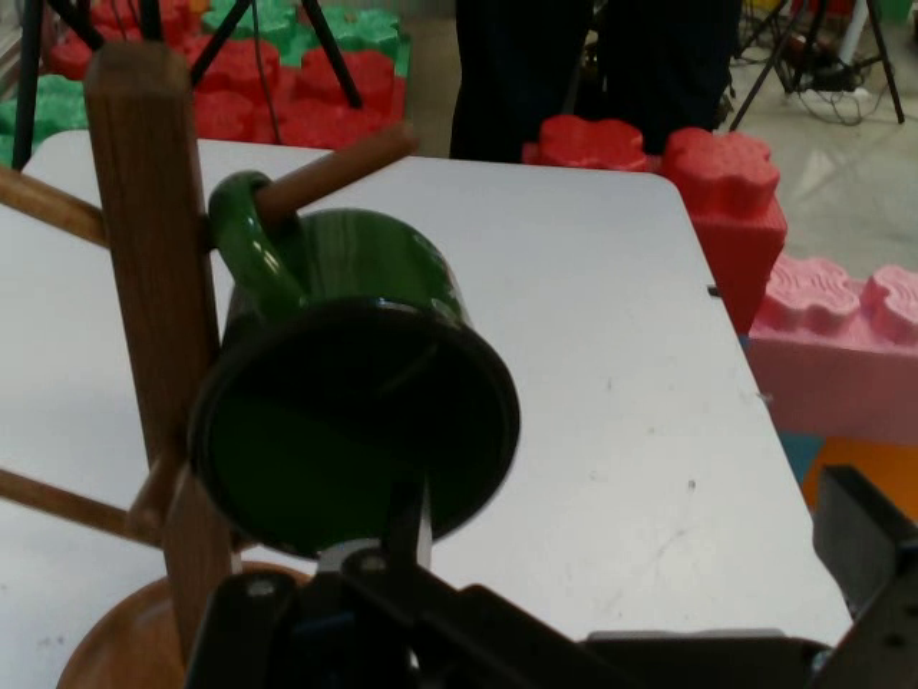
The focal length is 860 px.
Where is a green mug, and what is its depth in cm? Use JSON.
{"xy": [355, 383], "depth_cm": 31.6}
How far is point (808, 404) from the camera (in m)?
1.172
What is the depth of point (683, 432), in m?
0.593
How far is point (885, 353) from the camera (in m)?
1.108
